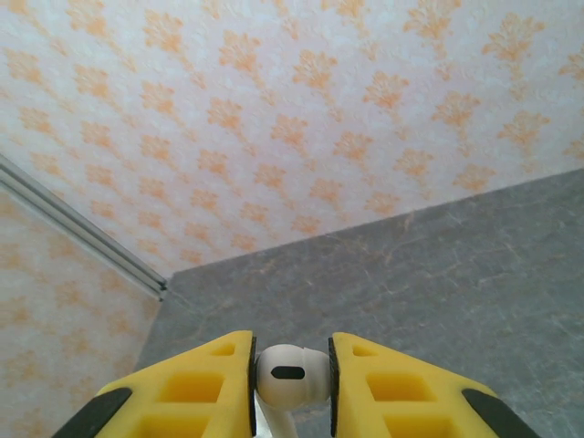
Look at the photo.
In this photo, of point 88,177 and point 470,387, the one closer to the camera is point 470,387.
The white earbud at pixel 290,374 sits 82mm from the camera.
Along the camera's viewing axis, point 202,257 is 780mm out.
Compared with point 403,293, point 309,267 is farther from the lens by 123mm.
Comparing point 68,375 and point 373,390, the more distant object is point 68,375.
